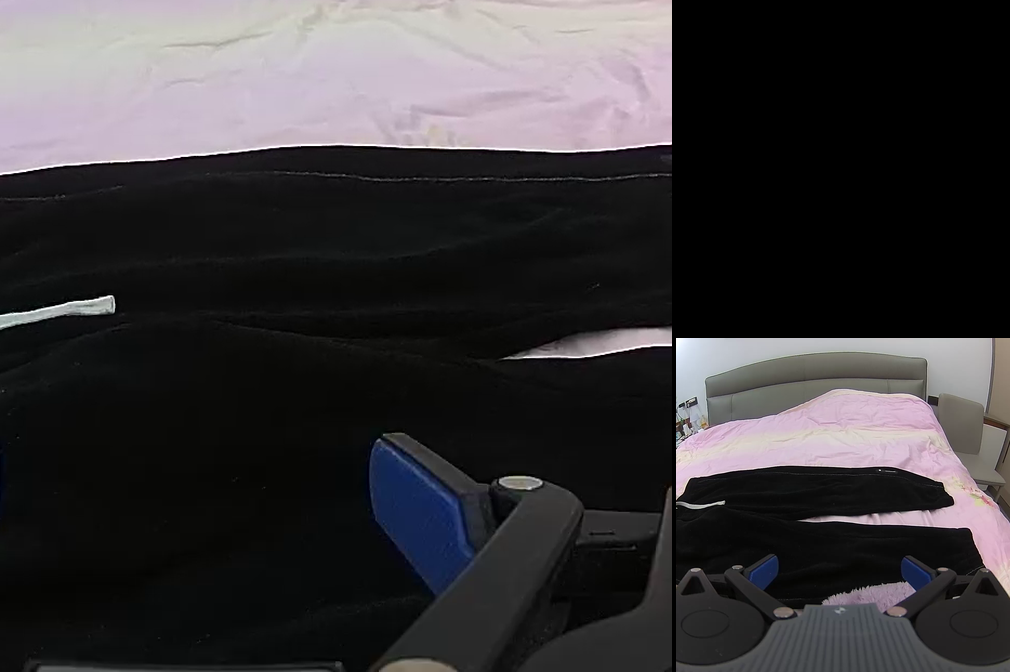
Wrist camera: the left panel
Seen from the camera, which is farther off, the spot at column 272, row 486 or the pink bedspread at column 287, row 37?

The pink bedspread at column 287, row 37

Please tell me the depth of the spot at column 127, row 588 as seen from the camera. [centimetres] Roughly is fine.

About 36 cm

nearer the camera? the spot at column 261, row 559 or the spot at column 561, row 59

The spot at column 261, row 559

